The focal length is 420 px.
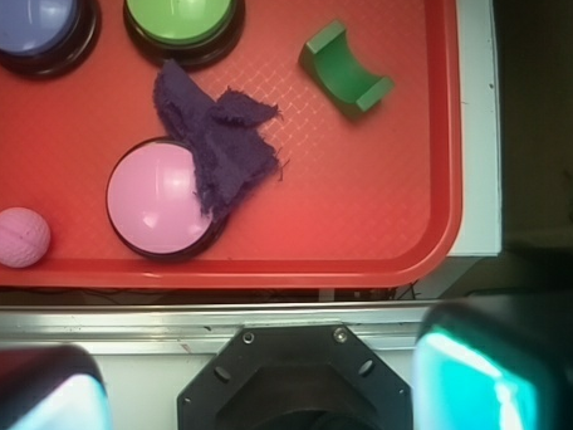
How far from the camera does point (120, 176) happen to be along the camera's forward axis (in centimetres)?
25.5

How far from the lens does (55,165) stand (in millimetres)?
282

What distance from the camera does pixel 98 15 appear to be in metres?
0.283

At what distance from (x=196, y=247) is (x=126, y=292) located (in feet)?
0.190

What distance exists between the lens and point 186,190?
25.5 centimetres

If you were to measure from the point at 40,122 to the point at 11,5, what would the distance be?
0.078m

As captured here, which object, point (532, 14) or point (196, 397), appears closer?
point (196, 397)

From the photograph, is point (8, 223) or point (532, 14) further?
point (532, 14)

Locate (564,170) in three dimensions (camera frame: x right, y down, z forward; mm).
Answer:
(215, -34, 318)

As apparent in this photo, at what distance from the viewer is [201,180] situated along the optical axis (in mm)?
250

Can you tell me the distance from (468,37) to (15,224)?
350mm

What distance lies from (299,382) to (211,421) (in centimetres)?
6.8

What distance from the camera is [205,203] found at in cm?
24.6

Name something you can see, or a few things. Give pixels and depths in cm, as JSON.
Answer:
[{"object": "pink button", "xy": [158, 201], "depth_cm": 25.4}, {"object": "purple button", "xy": [30, 8], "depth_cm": 25.3}, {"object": "curved notch", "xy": [347, 69], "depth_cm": 29.2}, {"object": "pink dimpled ball", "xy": [16, 237], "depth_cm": 25.6}, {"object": "dark purple rag", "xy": [212, 140], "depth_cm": 25.6}]

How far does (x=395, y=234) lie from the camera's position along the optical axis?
30.3 centimetres

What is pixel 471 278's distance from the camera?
0.319 meters

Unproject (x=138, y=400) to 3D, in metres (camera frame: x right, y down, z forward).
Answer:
(-0.101, 0.127, 0.273)
